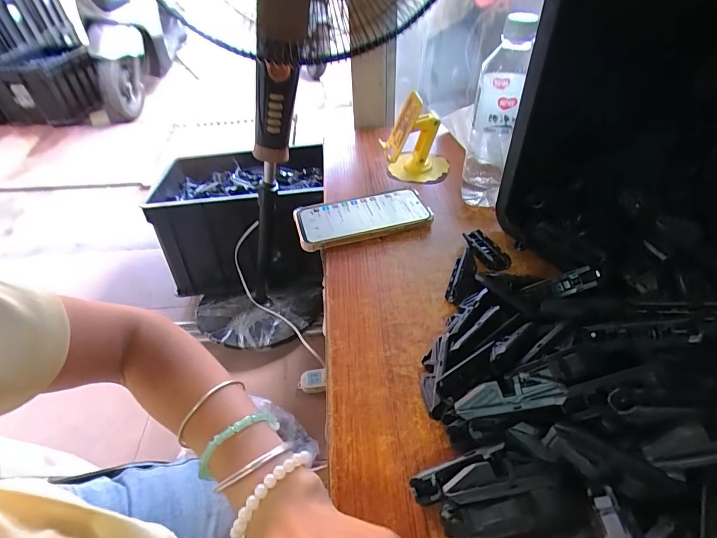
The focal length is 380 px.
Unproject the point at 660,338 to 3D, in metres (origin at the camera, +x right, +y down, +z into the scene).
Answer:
(0.230, 0.053, 0.292)

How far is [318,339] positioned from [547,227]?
0.778 m

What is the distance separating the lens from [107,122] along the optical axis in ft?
7.426

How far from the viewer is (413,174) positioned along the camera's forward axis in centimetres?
58.6

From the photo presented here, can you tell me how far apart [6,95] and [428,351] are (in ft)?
9.310

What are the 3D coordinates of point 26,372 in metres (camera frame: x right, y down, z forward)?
(-0.195, 0.061, 0.225)

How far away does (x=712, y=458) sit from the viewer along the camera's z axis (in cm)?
21.6

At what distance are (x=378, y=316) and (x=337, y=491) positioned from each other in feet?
0.531

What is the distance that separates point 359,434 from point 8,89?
9.308ft

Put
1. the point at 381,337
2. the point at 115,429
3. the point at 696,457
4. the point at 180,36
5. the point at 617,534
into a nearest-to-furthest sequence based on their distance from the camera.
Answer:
the point at 617,534, the point at 696,457, the point at 381,337, the point at 115,429, the point at 180,36

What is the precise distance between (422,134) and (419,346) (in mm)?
345

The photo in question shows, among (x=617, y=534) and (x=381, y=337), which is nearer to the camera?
(x=617, y=534)

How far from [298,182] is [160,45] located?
1.586 meters

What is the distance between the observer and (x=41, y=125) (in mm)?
2148

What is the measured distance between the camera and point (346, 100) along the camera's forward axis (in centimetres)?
211.5

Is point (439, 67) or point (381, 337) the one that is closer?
point (381, 337)

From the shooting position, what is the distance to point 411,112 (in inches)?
21.14

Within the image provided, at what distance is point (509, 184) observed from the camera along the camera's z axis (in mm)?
450

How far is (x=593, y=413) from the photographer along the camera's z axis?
25.4 cm

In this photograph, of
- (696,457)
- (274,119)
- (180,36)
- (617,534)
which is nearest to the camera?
(617,534)

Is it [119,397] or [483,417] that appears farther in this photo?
[119,397]

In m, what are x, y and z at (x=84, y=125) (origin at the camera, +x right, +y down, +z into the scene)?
(-1.599, -0.840, 2.243)

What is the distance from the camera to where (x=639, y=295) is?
327mm
